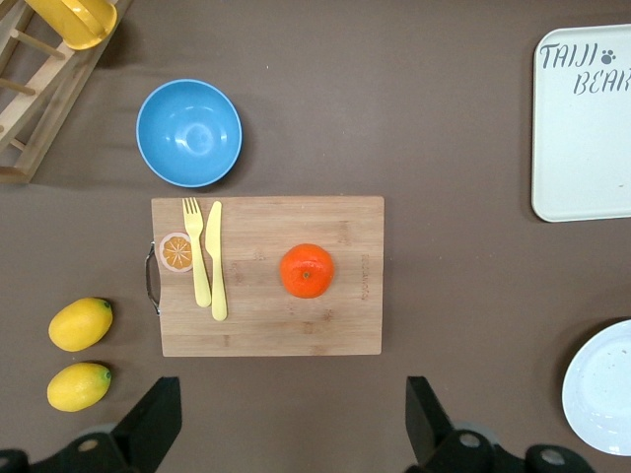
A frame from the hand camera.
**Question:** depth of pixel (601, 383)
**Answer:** About 59.5 centimetres

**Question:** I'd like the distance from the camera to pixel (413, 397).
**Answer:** About 13.5 centimetres

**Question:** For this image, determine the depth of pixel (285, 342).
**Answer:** About 57.2 centimetres

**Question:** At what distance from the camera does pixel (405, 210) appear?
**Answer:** About 55.7 centimetres

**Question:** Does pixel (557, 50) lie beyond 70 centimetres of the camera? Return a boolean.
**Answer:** False

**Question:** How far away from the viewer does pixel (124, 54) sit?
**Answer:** About 51.9 centimetres

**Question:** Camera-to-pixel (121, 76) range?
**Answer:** About 52.3 centimetres

